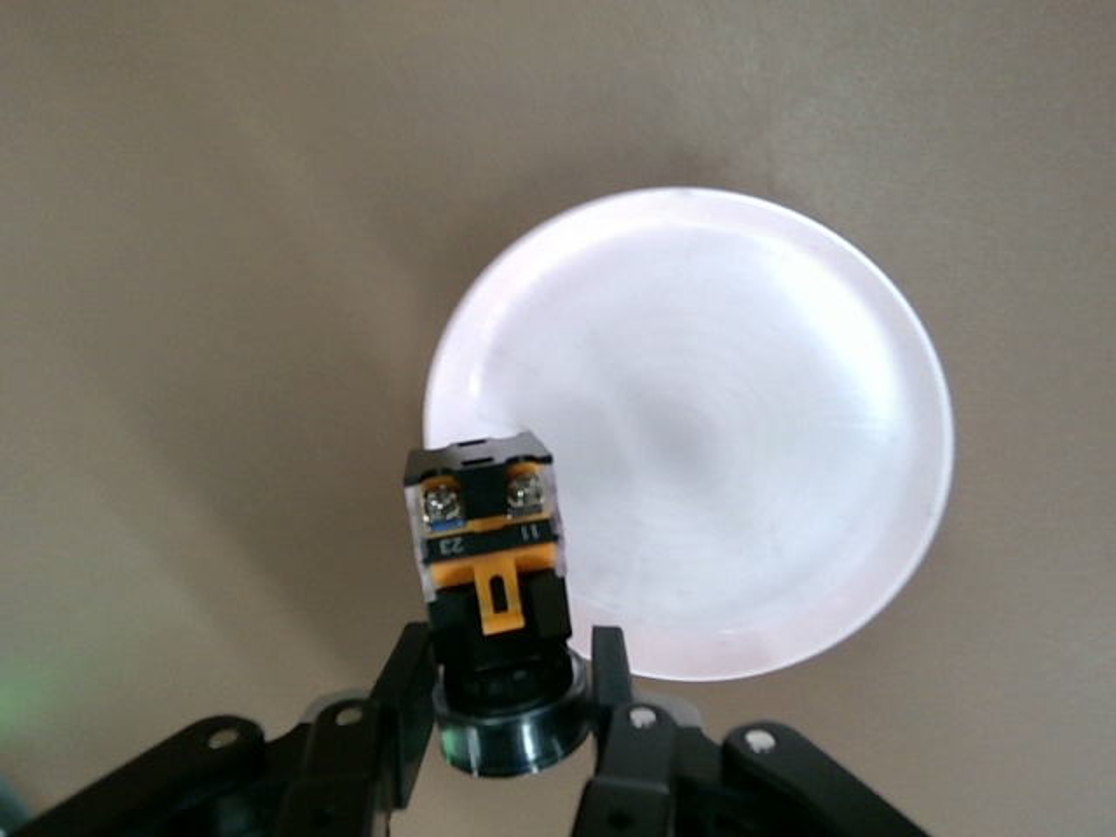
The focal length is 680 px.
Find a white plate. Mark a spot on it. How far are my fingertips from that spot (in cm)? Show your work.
Where the fingertips would meet: pixel (518, 667), depth ≈ 16.4 cm
White plate: pixel (729, 387), depth ≈ 24.5 cm
Ahead = object depth − fingertip depth = 24.5 − 16.4 = 8.1 cm
Right of the fingertips ≈ 7.1 cm
Down from the fingertips ≈ -7.2 cm
Straight-line distance = √(ahead² + right² + down²) = √(8.1² + 7.1² + (-7.2)²) = 13.0 cm
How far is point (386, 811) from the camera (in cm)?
11.5
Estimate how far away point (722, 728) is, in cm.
28.9
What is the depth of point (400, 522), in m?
0.295
